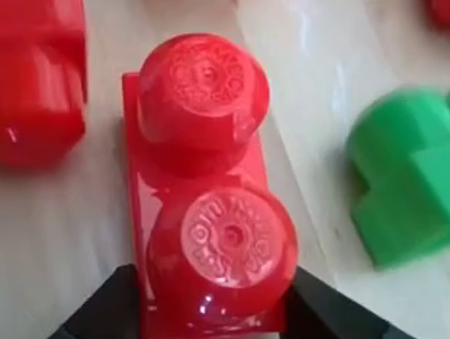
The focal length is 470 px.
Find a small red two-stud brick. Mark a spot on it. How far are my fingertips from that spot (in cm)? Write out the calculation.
Where the fingertips would meet: pixel (210, 282), depth ≈ 10.9 cm
Small red two-stud brick: pixel (206, 188), depth ≈ 8.3 cm
Ahead = object depth - fingertip depth = 8.3 - 10.9 = -2.6 cm
Right of the fingertips ≈ -0.3 cm
Down from the fingertips ≈ -2.1 cm
Straight-line distance = √(ahead² + right² + down²) = √((-2.6)² + (-0.3)² + (-2.1)²) = 3.4 cm
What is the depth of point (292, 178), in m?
0.13
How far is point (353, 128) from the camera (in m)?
0.13
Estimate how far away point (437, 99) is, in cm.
11.7
